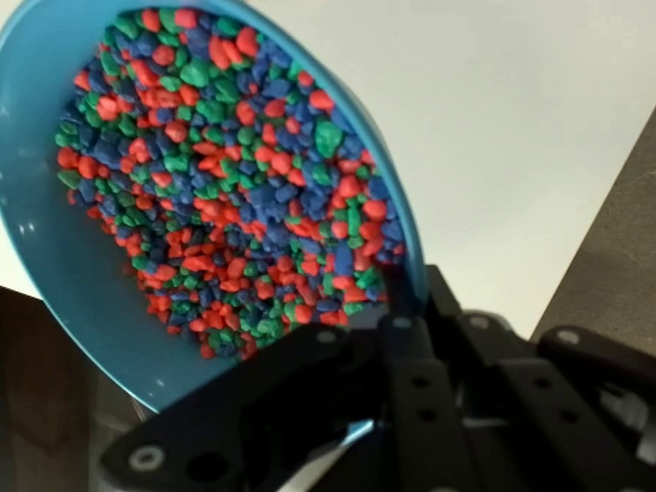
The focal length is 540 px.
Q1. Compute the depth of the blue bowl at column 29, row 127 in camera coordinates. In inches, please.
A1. 7.8 inches

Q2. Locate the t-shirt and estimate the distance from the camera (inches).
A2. The camera can't see the t-shirt from here.

